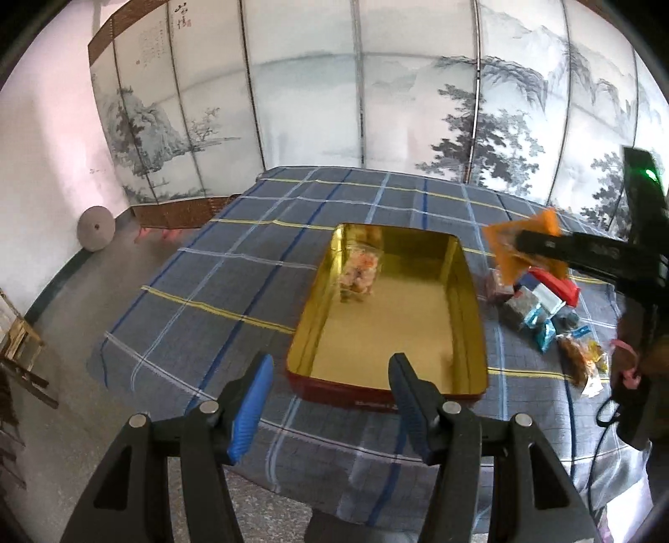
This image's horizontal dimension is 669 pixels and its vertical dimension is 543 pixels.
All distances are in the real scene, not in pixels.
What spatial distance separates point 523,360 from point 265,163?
131.8 cm

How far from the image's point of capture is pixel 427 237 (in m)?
0.338

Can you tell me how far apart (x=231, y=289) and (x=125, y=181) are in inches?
81.52

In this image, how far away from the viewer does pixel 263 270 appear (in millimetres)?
372

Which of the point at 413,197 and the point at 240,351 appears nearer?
the point at 240,351

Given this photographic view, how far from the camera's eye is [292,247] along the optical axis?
1.342 feet

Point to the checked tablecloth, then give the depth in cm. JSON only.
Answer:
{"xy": [201, 267], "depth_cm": 38.9}

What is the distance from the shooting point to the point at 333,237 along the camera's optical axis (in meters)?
0.336

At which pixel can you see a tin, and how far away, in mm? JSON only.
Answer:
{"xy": [402, 330], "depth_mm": 281}

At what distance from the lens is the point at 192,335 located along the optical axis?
11.43 inches

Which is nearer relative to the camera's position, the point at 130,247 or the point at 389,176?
the point at 389,176

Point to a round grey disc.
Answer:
(95, 229)

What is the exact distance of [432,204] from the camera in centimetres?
49.8

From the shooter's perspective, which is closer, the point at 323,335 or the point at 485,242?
the point at 323,335

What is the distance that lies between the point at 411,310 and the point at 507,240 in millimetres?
145

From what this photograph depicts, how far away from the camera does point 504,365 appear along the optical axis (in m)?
0.229

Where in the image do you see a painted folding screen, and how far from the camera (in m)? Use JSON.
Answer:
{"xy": [359, 104], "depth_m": 0.893}

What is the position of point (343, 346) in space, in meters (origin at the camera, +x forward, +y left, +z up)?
(0.269, -0.015, -0.063)

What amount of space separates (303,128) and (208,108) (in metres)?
0.559

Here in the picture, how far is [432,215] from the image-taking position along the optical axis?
46.5 cm

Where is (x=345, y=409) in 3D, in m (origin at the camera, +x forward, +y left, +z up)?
(0.219, -0.015, -0.112)
